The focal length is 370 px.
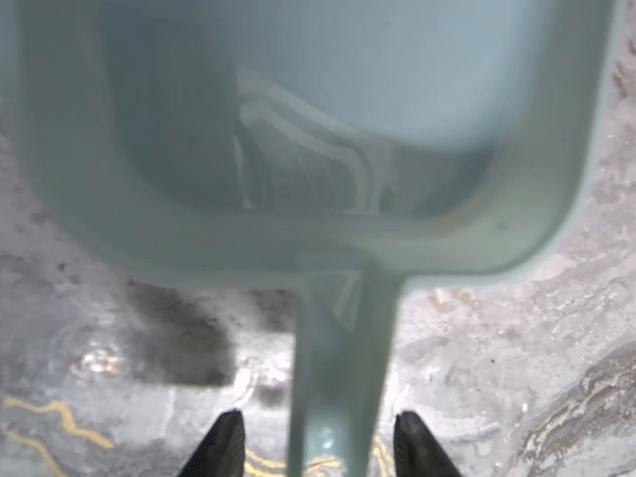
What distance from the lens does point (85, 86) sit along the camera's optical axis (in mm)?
77

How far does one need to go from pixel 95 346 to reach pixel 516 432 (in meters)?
0.156

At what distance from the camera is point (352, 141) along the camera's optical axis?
3.83 inches

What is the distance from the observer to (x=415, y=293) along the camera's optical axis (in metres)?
0.118

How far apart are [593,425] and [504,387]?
0.206 feet

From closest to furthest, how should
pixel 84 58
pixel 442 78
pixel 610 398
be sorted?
pixel 84 58 < pixel 442 78 < pixel 610 398

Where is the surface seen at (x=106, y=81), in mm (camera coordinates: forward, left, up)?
(78, 44, 31)

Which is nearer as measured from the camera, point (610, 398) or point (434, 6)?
point (434, 6)

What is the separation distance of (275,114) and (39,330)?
0.074 meters

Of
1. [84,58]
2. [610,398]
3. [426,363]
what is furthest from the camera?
[610,398]

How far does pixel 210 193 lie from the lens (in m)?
0.092

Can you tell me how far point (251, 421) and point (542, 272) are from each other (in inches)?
4.26

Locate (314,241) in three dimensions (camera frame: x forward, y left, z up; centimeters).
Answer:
(10.1, 0.1, -0.1)

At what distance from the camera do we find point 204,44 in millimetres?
80

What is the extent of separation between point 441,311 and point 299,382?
5.1 cm

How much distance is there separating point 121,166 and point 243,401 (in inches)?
2.73

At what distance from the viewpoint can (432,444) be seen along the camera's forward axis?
8.7 centimetres

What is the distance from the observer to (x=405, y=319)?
0.393ft

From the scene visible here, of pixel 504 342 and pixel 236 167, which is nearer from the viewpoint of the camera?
pixel 236 167

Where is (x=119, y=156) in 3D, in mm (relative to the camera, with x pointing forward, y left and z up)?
(84, 44, 17)

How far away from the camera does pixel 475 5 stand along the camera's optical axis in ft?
0.313

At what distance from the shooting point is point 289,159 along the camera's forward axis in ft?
0.309

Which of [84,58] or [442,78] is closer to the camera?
[84,58]
